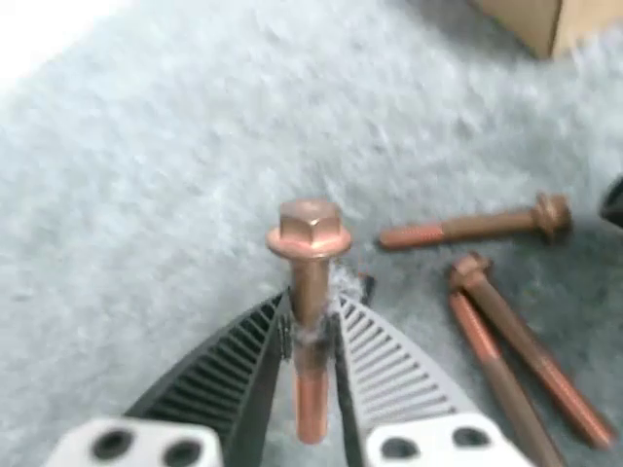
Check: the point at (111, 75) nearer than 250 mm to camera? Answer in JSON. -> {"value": false}
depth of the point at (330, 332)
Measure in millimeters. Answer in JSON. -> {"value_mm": 118}
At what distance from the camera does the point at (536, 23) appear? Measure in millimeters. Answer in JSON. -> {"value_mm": 196}
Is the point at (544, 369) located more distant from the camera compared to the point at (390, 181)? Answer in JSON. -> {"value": false}
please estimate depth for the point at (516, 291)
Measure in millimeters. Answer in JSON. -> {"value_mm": 172}
